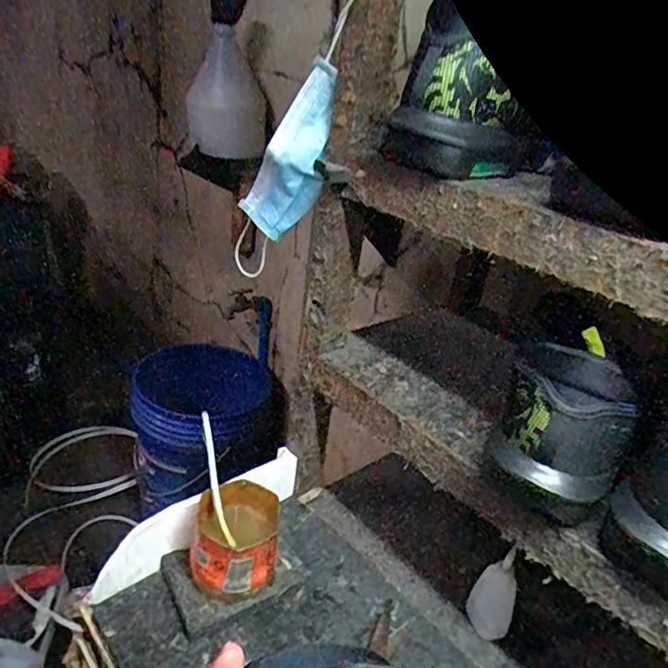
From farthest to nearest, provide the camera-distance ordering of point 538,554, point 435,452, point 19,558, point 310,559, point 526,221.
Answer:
point 19,558, point 310,559, point 435,452, point 538,554, point 526,221

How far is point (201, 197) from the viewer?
1.227 m

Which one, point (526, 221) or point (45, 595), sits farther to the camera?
point (45, 595)

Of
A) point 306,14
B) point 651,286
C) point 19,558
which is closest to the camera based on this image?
point 651,286

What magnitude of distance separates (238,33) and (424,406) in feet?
2.513

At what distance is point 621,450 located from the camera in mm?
363

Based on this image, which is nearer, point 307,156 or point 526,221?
point 526,221

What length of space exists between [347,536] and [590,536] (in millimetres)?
293

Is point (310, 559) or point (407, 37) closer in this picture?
point (407, 37)

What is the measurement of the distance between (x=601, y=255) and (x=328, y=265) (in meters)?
0.244

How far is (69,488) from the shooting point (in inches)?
50.34

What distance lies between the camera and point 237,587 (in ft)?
1.551

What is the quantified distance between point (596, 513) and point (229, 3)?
90.5 cm

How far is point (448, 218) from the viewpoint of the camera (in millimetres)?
393

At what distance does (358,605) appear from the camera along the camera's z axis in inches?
20.41

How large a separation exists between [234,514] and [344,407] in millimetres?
154

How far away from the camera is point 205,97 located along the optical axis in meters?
0.968

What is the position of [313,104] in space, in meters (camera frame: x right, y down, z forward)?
(-0.018, -0.197, 0.458)

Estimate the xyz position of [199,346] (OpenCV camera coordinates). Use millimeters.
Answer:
(-304, 28, 1192)

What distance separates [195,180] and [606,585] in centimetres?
104.4

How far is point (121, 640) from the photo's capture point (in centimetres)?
46.5

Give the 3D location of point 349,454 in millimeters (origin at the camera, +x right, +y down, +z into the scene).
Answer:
(19, 156, 690)

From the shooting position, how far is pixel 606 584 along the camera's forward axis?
36.7cm
